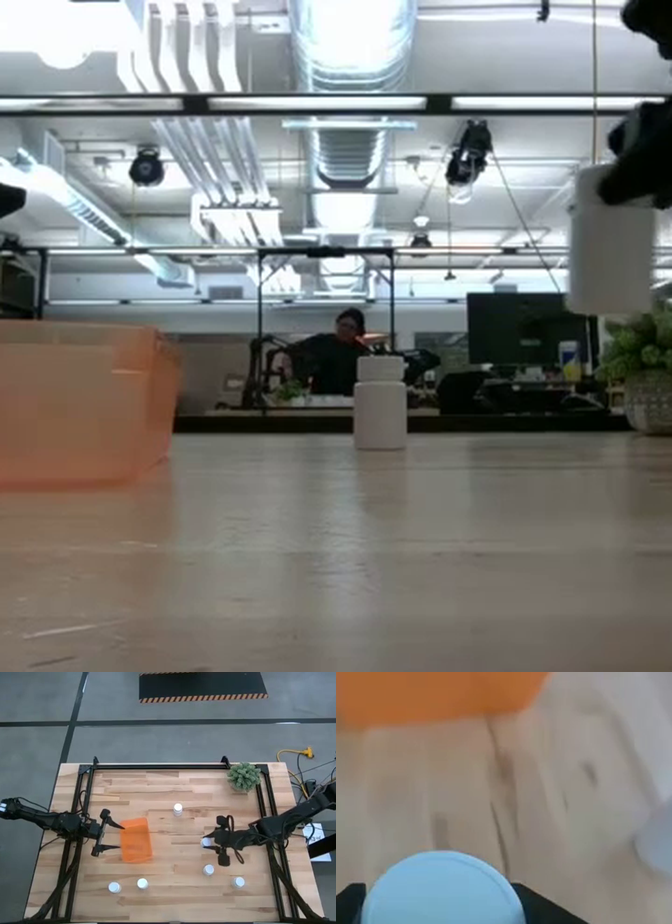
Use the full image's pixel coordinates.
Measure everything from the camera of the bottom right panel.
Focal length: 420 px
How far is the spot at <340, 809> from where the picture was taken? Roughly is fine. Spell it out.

eleven inches

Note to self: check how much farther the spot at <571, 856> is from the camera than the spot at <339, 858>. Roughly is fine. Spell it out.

two inches

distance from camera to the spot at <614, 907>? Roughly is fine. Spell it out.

eleven inches

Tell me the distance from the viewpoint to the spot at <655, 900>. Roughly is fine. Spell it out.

eleven inches

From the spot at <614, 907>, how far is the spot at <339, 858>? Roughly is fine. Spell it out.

seven inches

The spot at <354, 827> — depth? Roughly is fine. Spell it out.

ten inches

